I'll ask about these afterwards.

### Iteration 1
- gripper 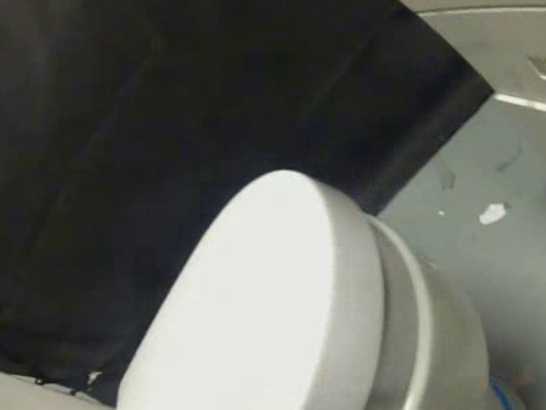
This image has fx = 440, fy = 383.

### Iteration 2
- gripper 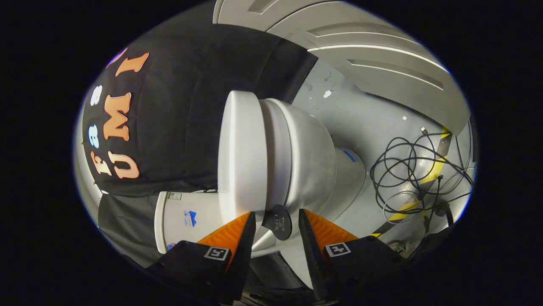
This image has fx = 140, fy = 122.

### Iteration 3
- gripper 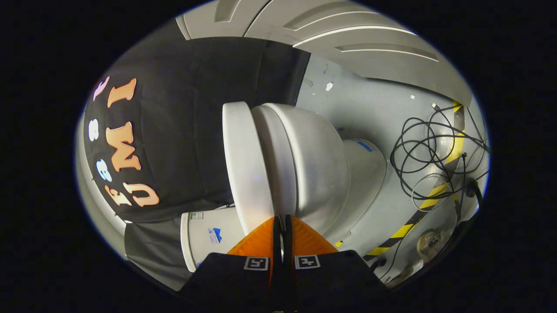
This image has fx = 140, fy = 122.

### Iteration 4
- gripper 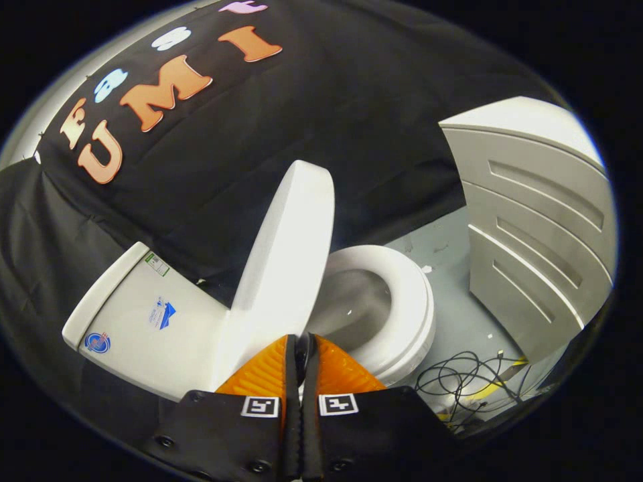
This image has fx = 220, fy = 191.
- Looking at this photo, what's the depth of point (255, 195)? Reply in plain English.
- Point (255, 195) is at a depth of 95.7 cm.
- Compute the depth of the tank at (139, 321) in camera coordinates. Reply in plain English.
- The tank at (139, 321) is at a depth of 30.1 cm.
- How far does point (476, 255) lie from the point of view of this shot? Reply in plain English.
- Looking through the camera, point (476, 255) is about 49.0 cm away.
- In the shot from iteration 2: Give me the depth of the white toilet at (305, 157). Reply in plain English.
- The estimated depth of the white toilet at (305, 157) from the camera is 16.1 cm.
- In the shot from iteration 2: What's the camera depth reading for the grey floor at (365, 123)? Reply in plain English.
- The camera is separated from the grey floor at (365, 123) by 48.2 cm.
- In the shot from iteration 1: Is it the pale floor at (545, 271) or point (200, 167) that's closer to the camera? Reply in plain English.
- Of the pale floor at (545, 271) and point (200, 167), the shallower in depth is the pale floor at (545, 271).
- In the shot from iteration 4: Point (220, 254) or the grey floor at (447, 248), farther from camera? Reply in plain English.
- In terms of distance to the camera, between point (220, 254) and the grey floor at (447, 248) the larger belongs to point (220, 254).
